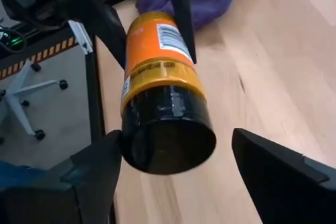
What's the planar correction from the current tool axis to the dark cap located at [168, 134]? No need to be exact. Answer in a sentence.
Jog 0.01 m left and 0.01 m up.
